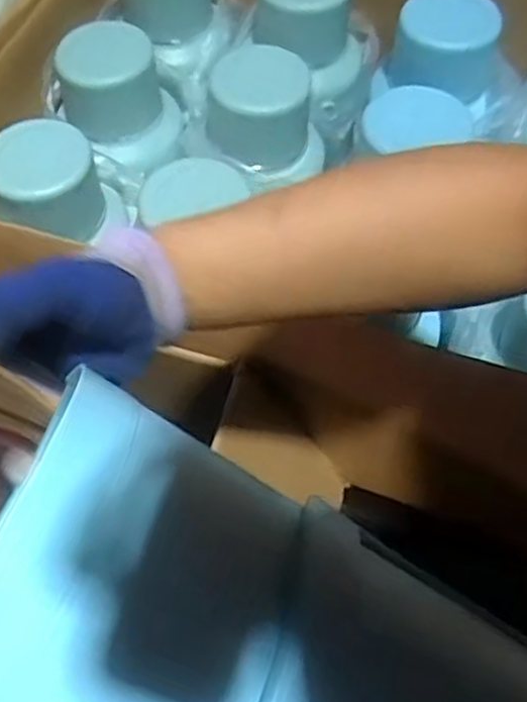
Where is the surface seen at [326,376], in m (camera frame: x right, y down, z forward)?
(0.051, 0.020, 0.657)

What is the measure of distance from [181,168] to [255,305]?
1.175 feet

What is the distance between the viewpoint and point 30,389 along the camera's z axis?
0.281 meters

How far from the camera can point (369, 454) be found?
0.742m

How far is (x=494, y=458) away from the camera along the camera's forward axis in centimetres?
65.2

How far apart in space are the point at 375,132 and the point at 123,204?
0.900ft

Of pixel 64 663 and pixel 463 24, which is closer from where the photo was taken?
pixel 64 663

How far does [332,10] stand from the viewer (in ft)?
2.782

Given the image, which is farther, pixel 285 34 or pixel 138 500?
pixel 285 34

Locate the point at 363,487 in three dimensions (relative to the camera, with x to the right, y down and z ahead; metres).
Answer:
(0.097, 0.133, 0.796)

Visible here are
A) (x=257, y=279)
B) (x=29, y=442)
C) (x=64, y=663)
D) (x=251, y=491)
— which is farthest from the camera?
(x=257, y=279)

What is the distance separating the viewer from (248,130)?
0.773 m

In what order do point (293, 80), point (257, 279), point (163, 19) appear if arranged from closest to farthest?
point (257, 279) < point (293, 80) < point (163, 19)

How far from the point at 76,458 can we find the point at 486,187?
0.770 ft

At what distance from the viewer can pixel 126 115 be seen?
2.654 ft

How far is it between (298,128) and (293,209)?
1.475ft

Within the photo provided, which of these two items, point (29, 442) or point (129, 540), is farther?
point (29, 442)

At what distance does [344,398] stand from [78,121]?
0.411 meters

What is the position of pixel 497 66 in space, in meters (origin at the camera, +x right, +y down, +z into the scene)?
(0.245, -0.301, 0.829)

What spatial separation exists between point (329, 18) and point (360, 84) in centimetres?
11.7

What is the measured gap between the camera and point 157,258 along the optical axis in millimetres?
351

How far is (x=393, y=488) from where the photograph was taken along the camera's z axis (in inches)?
30.57

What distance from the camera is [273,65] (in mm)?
772
